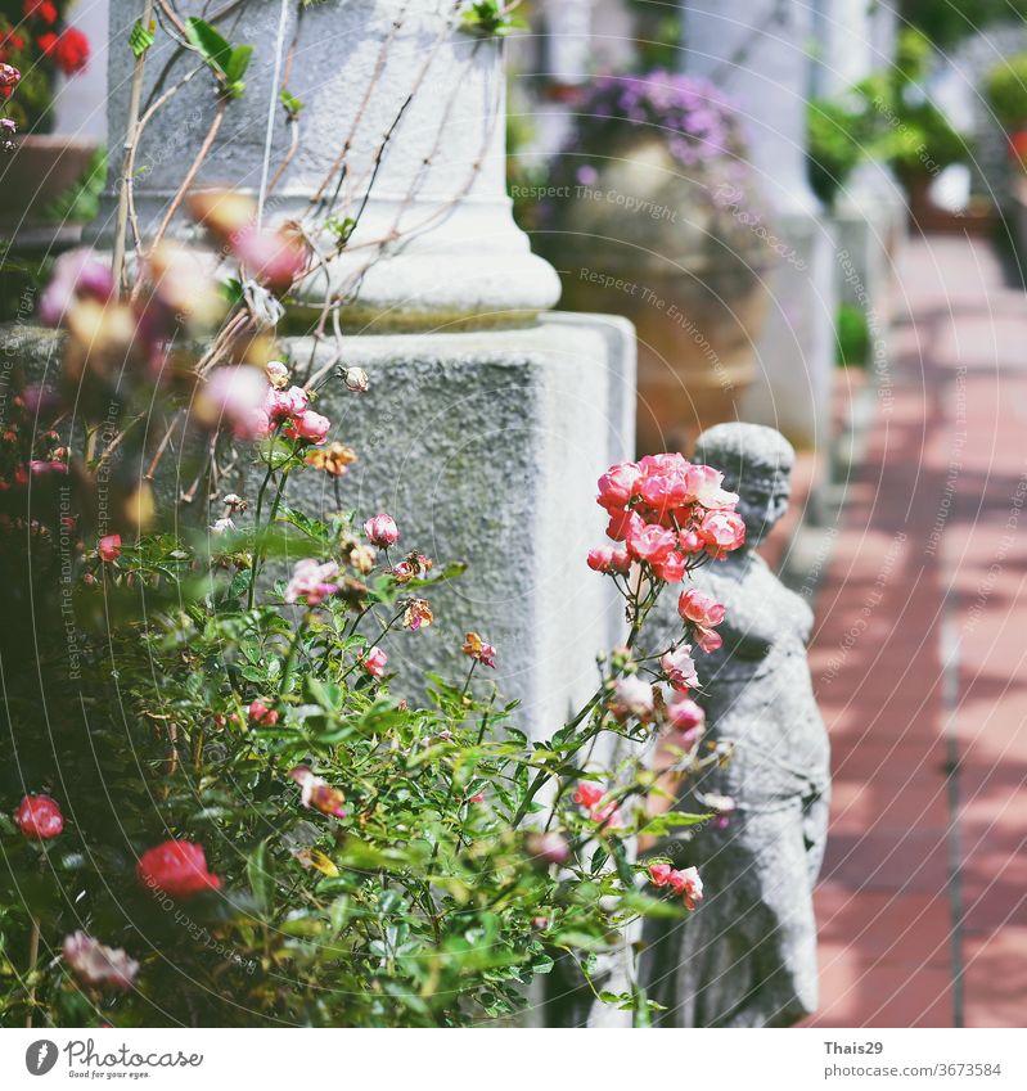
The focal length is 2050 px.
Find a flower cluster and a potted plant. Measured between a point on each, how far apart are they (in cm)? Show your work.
Flower cluster: at (663, 113), depth ≈ 461.0 cm
Potted plant: at (663, 242), depth ≈ 453.8 cm
Gap in the image plane ≈ 30.0 cm
Depth gap = 461.0 − 453.8 = 7.2 cm
Total distance = √(gap in the image plane² + depth gap²) = √(30.0² + 7.2²) = 30.9 cm
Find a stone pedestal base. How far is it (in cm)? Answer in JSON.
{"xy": [492, 491], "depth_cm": 222.6}
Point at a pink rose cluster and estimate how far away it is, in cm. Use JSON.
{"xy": [666, 517], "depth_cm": 192.2}
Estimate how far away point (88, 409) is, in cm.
210.2
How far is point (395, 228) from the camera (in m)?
2.262
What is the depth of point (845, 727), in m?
4.005
